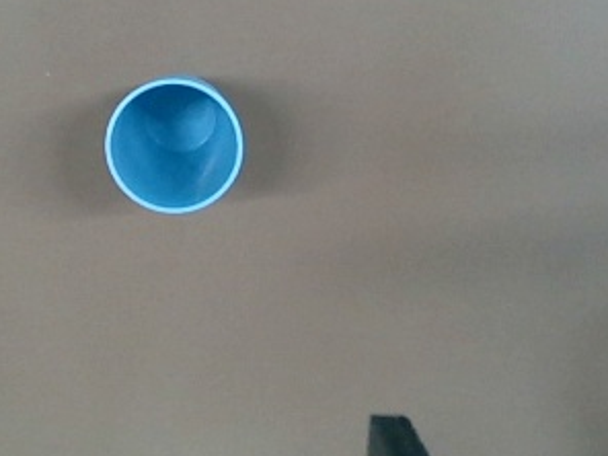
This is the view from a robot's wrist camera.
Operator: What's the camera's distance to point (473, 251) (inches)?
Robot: Its depth is about 23.6 inches.
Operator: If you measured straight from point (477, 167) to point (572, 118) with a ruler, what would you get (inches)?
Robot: I'd say 2.9 inches.
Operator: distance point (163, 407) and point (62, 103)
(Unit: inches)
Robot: 9.5 inches or so.
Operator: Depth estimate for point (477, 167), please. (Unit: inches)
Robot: It's about 22.9 inches away.
